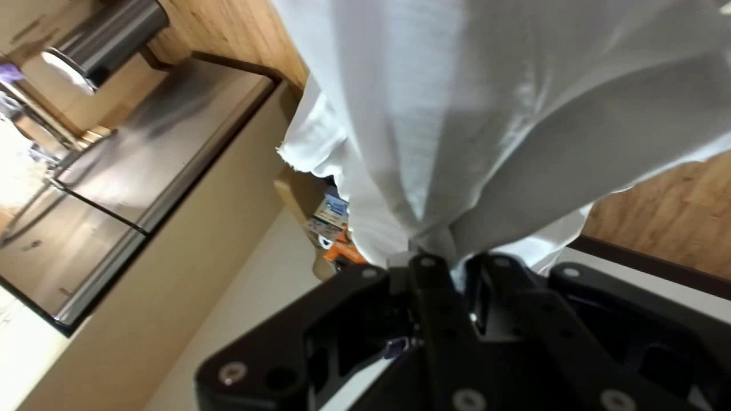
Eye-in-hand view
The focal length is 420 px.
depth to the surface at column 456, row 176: 0.14 m
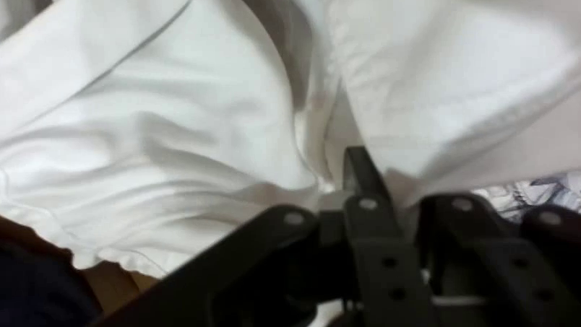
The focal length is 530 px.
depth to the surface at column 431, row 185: 0.14 m
